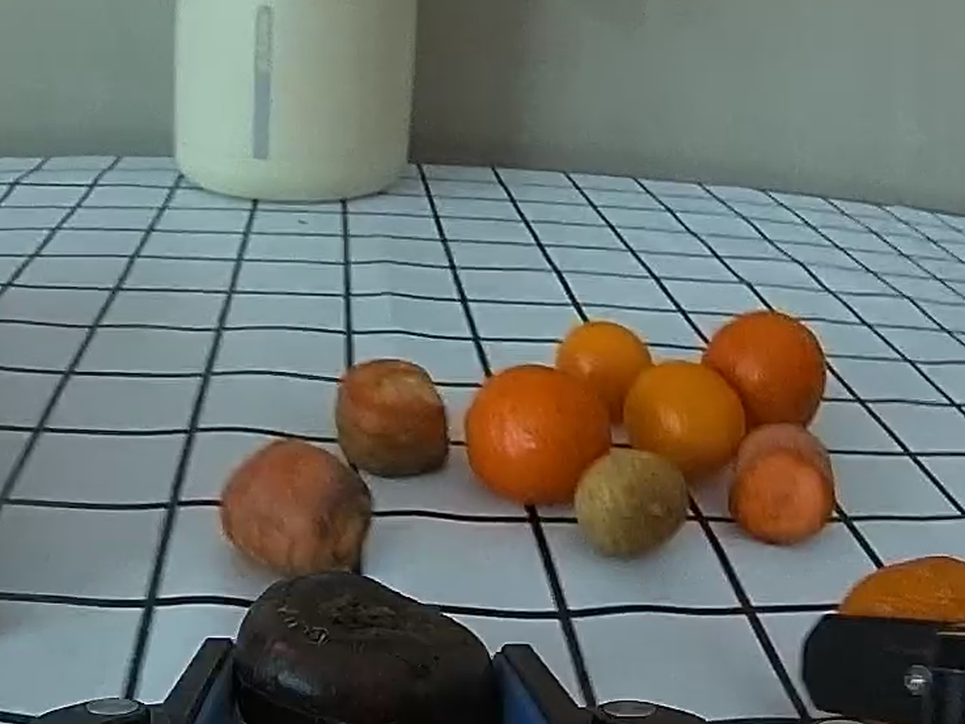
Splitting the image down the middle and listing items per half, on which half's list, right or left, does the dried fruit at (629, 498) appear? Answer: Right
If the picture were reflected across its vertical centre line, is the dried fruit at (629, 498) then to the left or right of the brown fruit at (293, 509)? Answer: Left
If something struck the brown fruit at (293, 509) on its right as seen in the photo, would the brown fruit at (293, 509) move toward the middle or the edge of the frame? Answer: The edge
